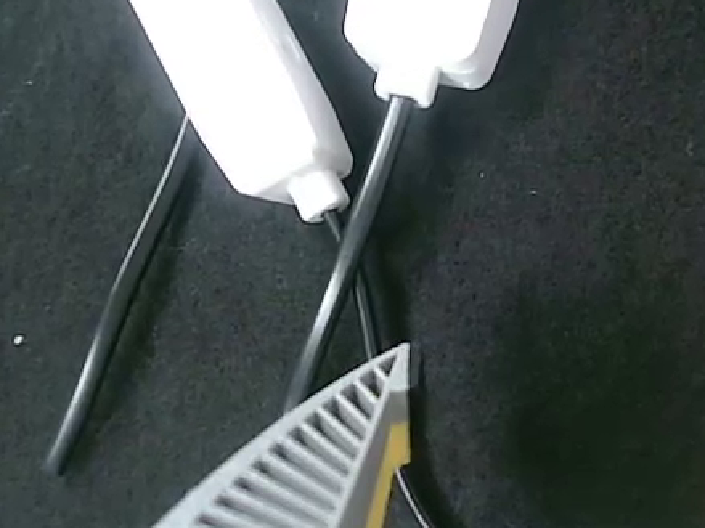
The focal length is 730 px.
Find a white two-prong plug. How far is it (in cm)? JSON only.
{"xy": [241, 76], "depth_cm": 13.9}
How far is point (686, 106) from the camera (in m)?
0.144
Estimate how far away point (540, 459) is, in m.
0.141
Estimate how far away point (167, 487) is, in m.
0.160
